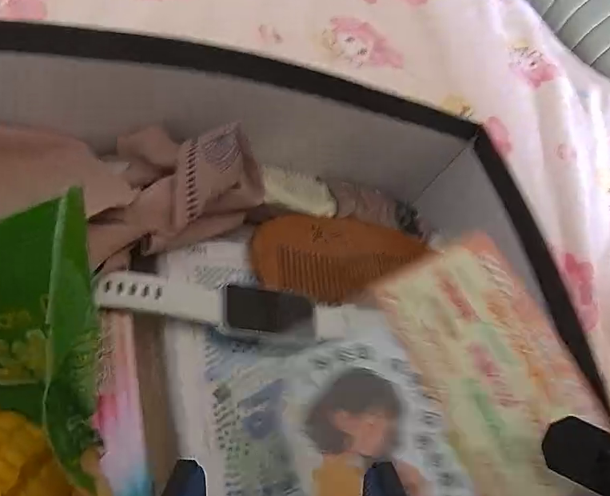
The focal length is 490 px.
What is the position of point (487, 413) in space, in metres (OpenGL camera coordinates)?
(0.061, -0.052, -0.149)

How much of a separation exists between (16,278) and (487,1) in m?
0.677

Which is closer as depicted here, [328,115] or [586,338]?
[586,338]

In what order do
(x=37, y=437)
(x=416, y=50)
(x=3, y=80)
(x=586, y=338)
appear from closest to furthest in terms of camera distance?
(x=37, y=437) < (x=3, y=80) < (x=586, y=338) < (x=416, y=50)

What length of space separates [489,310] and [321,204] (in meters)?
0.120

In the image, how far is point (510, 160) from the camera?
421 millimetres

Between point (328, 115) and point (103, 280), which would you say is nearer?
point (103, 280)

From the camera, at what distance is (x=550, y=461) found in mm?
130

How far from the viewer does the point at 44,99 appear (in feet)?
0.620

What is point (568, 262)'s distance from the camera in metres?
0.371

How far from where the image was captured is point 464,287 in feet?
0.569

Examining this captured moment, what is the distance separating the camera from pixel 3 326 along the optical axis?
0.357ft

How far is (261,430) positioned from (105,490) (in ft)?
0.288

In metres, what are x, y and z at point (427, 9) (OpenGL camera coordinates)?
(0.141, 0.283, -0.513)

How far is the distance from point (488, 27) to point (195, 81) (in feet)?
1.529

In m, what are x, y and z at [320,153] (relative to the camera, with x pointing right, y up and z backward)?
(0.009, 0.052, -0.265)

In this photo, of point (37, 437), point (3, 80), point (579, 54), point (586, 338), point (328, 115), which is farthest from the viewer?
point (579, 54)

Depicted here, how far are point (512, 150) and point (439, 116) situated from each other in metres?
0.201

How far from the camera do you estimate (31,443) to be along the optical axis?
9.7 centimetres

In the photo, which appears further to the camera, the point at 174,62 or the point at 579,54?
the point at 579,54

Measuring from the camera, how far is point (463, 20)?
1.714ft

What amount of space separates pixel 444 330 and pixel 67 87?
0.597 ft

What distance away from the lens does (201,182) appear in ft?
0.675
